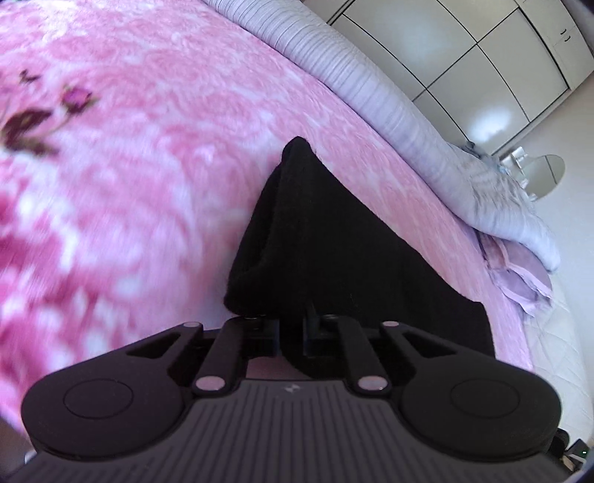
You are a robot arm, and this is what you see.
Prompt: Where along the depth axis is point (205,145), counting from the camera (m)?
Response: 0.249 m

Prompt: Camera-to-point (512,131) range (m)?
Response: 1.690 m

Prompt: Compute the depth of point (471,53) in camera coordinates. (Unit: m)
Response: 1.420 m

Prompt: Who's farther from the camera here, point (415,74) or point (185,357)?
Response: point (415,74)

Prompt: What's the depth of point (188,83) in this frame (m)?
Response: 0.299 m

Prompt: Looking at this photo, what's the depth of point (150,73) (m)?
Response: 0.257 m

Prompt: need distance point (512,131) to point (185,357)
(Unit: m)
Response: 2.705 m

